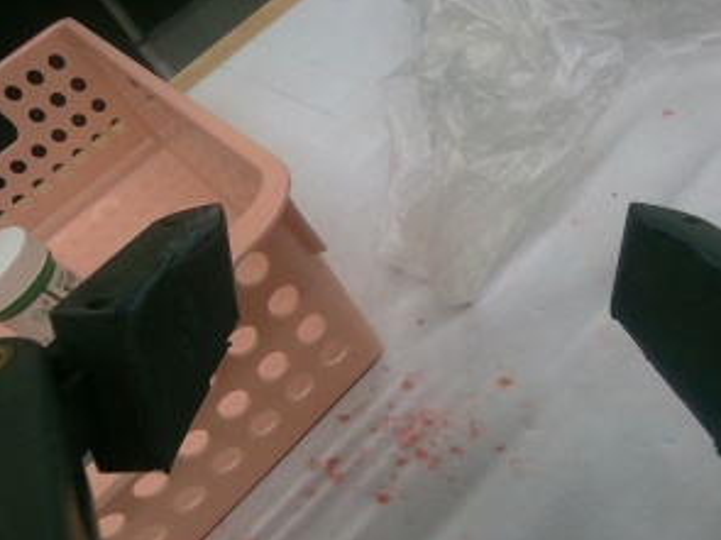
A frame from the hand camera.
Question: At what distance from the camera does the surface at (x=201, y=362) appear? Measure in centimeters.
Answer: 9.2 cm

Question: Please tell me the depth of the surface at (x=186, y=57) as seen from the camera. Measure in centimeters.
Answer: 160.2 cm

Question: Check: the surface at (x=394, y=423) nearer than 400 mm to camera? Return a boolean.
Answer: True

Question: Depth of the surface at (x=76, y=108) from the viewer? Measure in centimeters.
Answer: 33.7 cm

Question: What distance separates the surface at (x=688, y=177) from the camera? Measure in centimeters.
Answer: 17.5 cm

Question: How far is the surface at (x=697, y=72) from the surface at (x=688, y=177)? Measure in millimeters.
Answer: 57 mm

